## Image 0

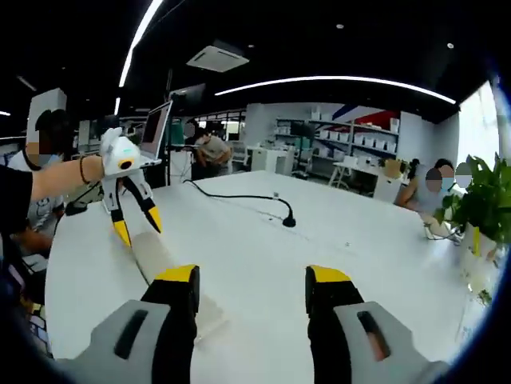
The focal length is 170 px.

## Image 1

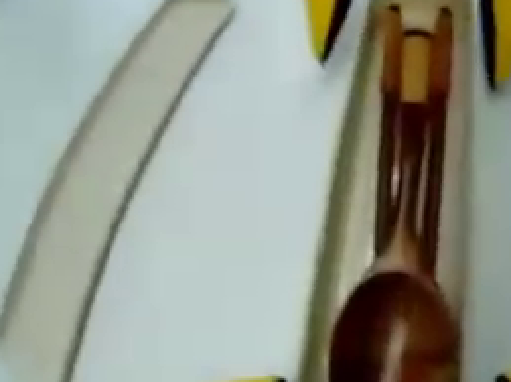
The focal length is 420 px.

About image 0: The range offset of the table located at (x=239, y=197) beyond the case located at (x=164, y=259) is 14.0 in.
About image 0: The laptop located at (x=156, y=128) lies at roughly 23.9 in from the camera.
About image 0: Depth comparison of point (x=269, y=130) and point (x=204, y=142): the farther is point (x=269, y=130).
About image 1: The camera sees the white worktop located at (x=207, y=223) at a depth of 6.8 in.
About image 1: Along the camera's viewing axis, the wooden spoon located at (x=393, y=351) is 4.1 in out.
